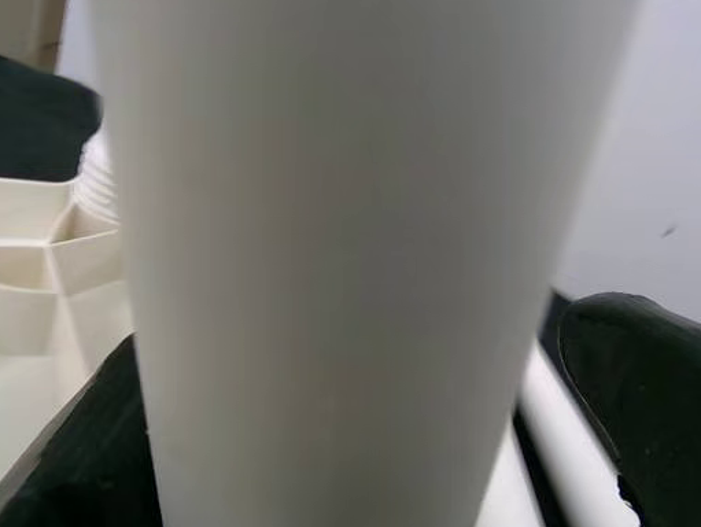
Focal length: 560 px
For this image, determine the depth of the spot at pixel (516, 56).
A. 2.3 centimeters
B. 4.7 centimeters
B.
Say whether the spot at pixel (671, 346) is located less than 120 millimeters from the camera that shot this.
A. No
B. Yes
B.
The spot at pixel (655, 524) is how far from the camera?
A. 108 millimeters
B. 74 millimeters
B.
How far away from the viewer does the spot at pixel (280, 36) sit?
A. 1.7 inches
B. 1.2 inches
A.
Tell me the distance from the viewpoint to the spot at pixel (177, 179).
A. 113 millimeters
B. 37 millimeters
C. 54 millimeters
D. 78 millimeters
C.
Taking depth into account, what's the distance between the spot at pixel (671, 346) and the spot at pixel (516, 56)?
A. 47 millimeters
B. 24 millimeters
A.
